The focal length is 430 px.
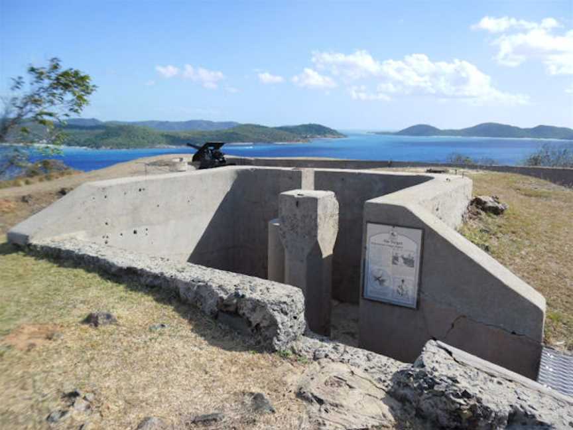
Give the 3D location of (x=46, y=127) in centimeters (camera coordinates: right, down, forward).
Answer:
(-275, -100, 498)

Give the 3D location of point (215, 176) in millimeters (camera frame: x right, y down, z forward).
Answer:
(-1782, -979, 10969)

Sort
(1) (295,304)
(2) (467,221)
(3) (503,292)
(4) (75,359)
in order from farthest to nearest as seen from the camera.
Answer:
(2) (467,221)
(3) (503,292)
(1) (295,304)
(4) (75,359)

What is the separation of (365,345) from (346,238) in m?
3.72

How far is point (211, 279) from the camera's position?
18.8 ft

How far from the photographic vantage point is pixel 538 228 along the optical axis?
1144cm

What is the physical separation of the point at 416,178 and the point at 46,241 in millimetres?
8005

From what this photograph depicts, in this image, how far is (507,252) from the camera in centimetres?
970

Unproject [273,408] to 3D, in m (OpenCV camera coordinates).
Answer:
(-0.11, 1.66, 3.74)

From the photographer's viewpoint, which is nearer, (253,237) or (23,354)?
(23,354)

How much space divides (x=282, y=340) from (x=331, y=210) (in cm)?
394

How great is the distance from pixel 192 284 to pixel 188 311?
0.36 m

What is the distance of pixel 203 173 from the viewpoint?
34.9 feet

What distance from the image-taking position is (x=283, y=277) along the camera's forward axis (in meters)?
9.46

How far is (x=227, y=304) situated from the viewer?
531 cm

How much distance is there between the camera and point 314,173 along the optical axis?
441 inches

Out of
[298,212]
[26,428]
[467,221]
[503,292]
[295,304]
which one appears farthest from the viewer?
[467,221]

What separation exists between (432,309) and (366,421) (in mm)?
3546

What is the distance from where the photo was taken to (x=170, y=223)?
9883mm

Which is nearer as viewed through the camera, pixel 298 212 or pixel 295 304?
pixel 295 304

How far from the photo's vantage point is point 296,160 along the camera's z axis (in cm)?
1898

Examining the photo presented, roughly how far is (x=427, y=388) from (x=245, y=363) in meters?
1.82

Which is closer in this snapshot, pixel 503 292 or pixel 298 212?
pixel 503 292
